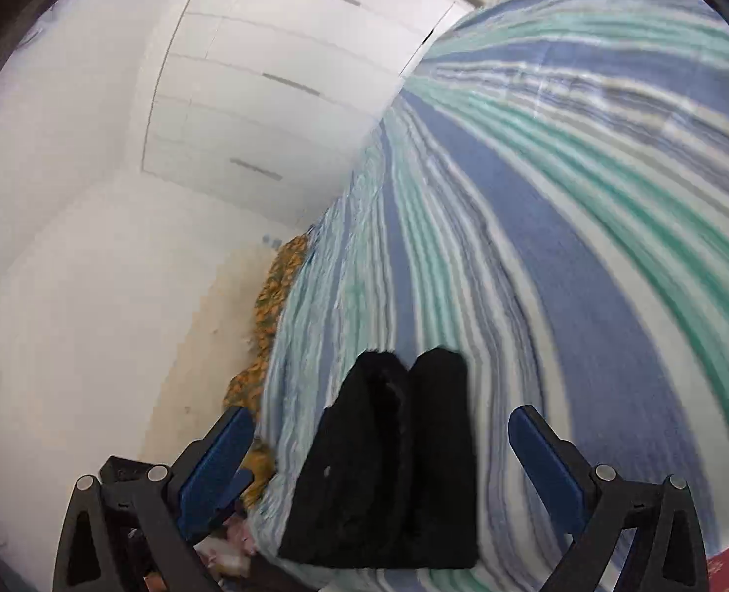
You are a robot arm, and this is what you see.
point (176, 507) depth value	5.2 cm.
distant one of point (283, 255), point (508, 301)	Point (283, 255).
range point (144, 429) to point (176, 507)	143.4 cm.
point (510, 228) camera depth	26.6 cm.
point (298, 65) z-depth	168.6 cm.
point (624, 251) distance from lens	14.1 cm.
